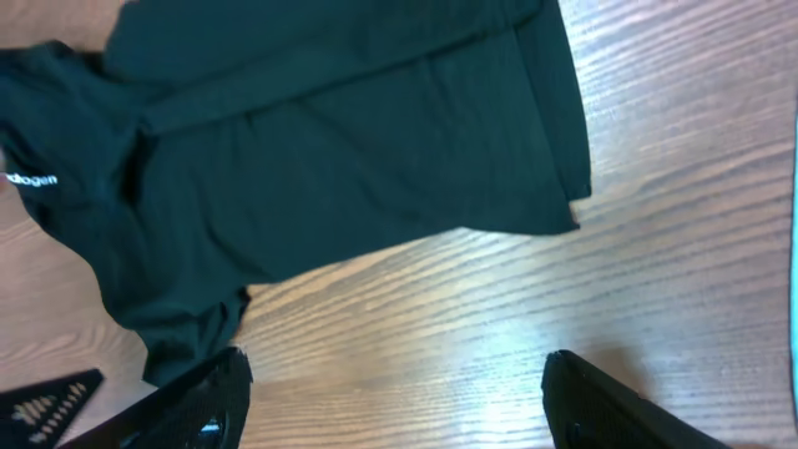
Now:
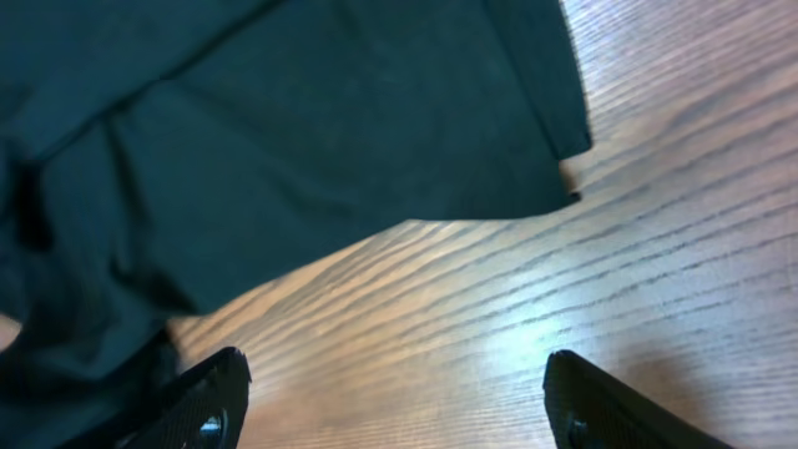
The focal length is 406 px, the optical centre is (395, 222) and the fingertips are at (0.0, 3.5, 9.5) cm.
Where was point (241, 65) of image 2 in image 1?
[355, 102]
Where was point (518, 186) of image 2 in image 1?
[540, 213]
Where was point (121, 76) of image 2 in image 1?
[261, 93]
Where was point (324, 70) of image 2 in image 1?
[417, 117]
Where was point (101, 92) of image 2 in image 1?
[237, 102]
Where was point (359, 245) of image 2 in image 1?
[417, 242]
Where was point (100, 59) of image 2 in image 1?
[247, 78]
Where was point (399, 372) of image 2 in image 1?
[427, 345]
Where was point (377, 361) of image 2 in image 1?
[410, 334]
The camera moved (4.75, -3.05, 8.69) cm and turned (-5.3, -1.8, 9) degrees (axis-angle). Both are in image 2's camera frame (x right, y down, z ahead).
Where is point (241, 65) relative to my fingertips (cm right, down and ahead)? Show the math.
Match in image 1: (355, 102)
Lens distortion: small
Corrected for the turn = (355, 102) rotated by (5.3, 1.8, -9) degrees = (345, 68)
Shift in x = 345 - 241 = 104 px
Pixels from centre = 345 - 395 = -50 px
Depth = (focal length × move right - pixels from centre × move ahead) / shift = (406 × 4.75 - (-50) × 8.69) / 104 = (1928.5 - (-434.5)) / 104 = 2363 / 104 = 22.7 cm
Right of the camera ≈ -8.7 cm
Down from the camera ≈ -8.9 cm
From the fingertips = (right, down, depth) - fingertips = (-8.7, -8.9, 22.7) - (0.0, 3.5, 9.5) = (-8.7, -12.4, 13.2) cm
If I closed now, would that point be between the fingertips? no
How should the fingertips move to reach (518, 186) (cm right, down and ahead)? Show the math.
Match in image 1: (540, 213)
Lens distortion: small
Corrected for the turn = (540, 213) rotated by (5.3, 1.8, -9) degrees = (550, 151)
Shift in y = 151 - 186 = -35 px
Pixels from centre = 151 - 222 = -71 px
Depth = (focal length × move down - pixels from centre × move ahead) / shift = (406 × (-3.05) - (-71) × 8.69) / (-35) = (-1238.3 - (-616.99)) / (-35) = -621.31 / (-35) = 17.8 cm
Right of the camera = (x - centre x) × depth / focal length = (518 - 395) × 17.8 / 406 = 5.4 cm
Down from the camera = (y - centre y) × depth / focal length = (186 - 222) × 17.8 / 406 = -1.6 cm
From the fingertips = (right, down, depth) - fingertips = (5.4, -1.6, 17.8) - (0.0, 3.5, 9.5) = (5.4, -5.1, 8.3) cm
If I closed now, would that point be between the fingertips? no
